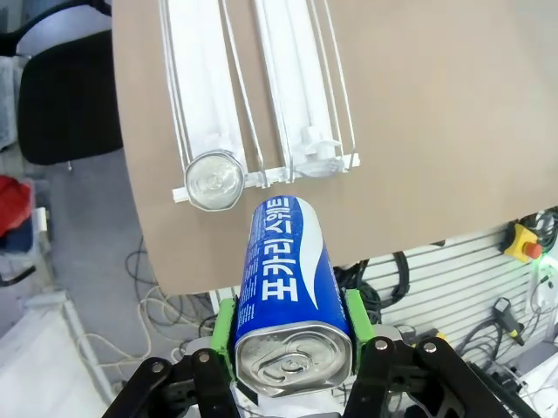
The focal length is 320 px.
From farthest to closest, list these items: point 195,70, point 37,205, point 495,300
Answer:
point 37,205 → point 495,300 → point 195,70

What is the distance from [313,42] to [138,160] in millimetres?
277

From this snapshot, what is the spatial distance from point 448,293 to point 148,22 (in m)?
0.788

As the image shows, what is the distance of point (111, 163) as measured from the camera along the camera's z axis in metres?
1.231

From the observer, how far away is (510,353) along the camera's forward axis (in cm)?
73.4

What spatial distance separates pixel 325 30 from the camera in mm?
375

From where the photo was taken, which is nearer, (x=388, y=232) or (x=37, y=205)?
(x=388, y=232)

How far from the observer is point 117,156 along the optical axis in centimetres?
123.0

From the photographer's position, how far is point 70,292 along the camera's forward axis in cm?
132.0

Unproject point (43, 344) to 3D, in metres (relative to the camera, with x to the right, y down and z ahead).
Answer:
(-1.101, 0.607, 1.087)

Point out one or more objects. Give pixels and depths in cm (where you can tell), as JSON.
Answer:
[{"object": "white dispenser", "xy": [288, 87], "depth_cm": 37.9}, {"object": "black chair", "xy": [65, 97], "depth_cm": 77.7}, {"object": "blue can", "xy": [283, 271]}]

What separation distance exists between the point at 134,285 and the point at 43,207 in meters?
0.567

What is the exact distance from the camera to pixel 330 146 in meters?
0.403

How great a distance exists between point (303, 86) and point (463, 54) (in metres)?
0.281

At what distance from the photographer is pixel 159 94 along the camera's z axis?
36.6cm

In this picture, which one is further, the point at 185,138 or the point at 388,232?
the point at 388,232

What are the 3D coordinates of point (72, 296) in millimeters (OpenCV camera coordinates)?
(-1047, 417, 1326)

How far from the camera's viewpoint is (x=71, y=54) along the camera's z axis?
74.8 cm
